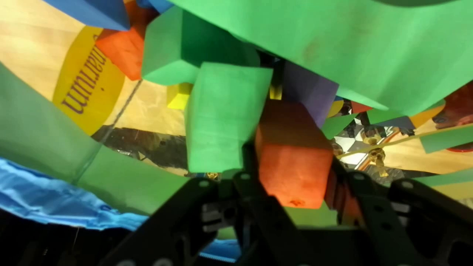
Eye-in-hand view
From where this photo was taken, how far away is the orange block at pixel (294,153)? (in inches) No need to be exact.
6
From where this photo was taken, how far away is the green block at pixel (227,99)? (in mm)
143
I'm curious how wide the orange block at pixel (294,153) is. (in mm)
40
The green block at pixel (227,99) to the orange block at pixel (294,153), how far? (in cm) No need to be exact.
5
